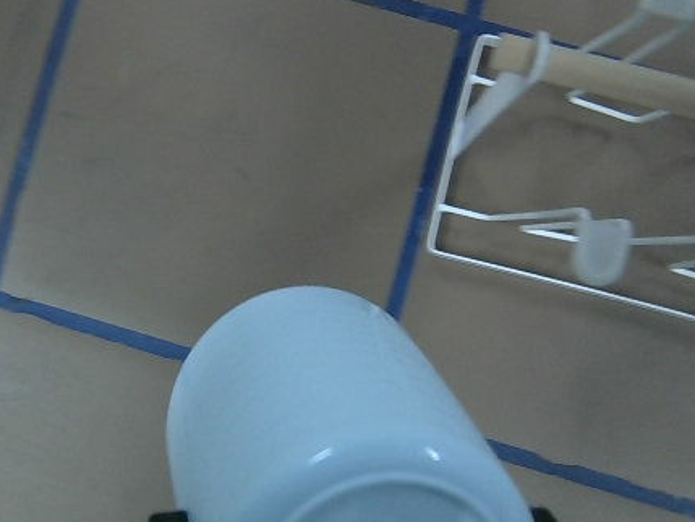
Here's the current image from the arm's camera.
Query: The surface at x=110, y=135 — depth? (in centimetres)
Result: 45.0
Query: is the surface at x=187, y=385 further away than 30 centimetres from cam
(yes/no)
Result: No
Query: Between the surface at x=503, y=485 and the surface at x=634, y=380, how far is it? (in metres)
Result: 0.359
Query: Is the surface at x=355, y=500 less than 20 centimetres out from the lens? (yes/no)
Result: Yes
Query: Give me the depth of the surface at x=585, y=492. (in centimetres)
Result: 44.8
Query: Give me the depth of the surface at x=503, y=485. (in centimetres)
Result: 12.3
